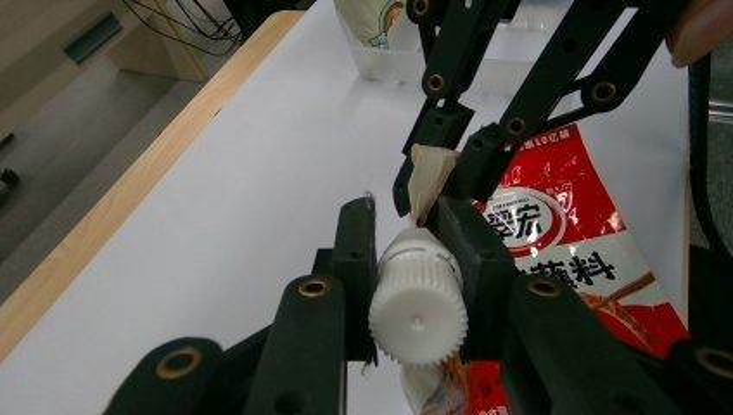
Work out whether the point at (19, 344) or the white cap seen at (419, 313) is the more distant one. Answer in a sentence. My answer is the point at (19, 344).
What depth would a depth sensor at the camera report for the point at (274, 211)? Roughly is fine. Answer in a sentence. Its depth is about 370 mm.
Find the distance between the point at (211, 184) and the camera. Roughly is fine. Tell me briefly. Close to 408 mm.
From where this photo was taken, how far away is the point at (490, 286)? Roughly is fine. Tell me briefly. Approximately 76 mm.
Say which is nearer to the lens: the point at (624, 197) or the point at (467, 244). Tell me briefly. The point at (467, 244), it seems.
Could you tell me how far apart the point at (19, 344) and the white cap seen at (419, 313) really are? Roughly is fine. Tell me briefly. About 434 mm apart.
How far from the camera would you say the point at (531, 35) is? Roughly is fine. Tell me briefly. 436 mm.
